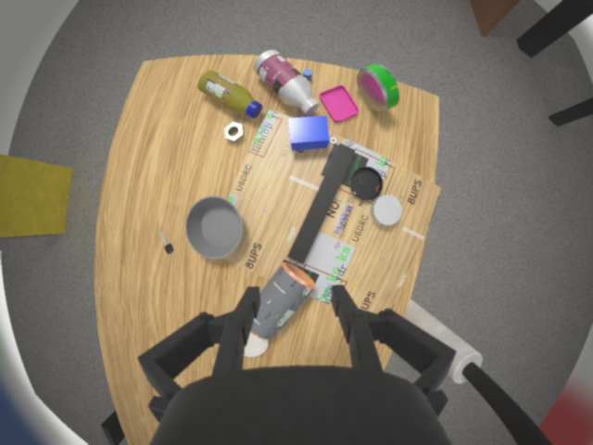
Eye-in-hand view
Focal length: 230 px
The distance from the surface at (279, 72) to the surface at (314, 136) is 5.1 in.
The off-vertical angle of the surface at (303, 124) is 90 degrees.
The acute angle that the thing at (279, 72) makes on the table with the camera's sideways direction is 52 degrees.
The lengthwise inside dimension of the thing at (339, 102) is 2.4 in.
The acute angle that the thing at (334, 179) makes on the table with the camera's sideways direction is 65 degrees.
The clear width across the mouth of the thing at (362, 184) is 2.1 in.
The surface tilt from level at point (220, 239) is 0 degrees.
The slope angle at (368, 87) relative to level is 90 degrees.
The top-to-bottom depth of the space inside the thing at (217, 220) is 1.4 in.
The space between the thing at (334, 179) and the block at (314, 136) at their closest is 0.6 in.
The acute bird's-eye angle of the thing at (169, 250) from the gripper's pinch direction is 62 degrees.
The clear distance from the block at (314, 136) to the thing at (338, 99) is 0.7 in.
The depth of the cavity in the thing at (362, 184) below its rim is 0.4 in.
